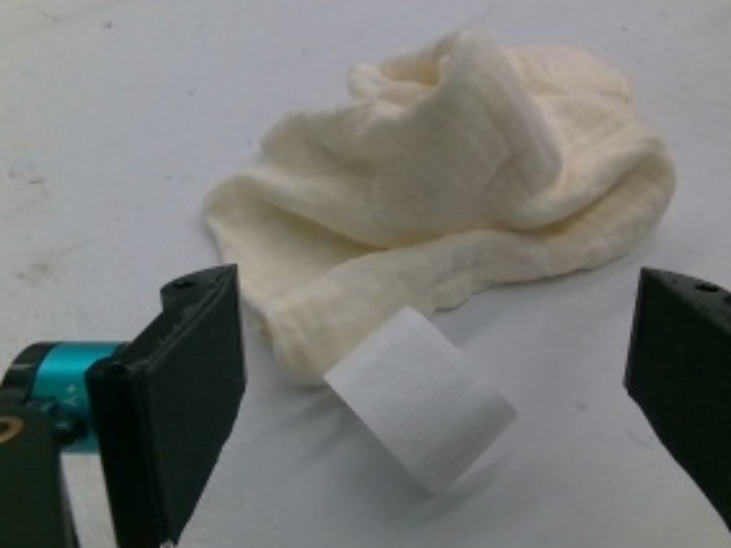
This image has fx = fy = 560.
How far back from the cloth at column 455, row 184 is pixel column 102, row 275 along the optical axis? -> approximately 0.031 m
What's the distance to pixel column 344, row 226 from the camera position? -> approximately 0.201 m
Where along the depth axis is the white label at column 422, row 396, counting from the camera? -> approximately 0.144 m
pixel column 197, row 32 further than 0.57 m from cam
(yes/no) -> no
Compute the depth of pixel column 200, row 55 in camera coordinates. -> approximately 0.312 m
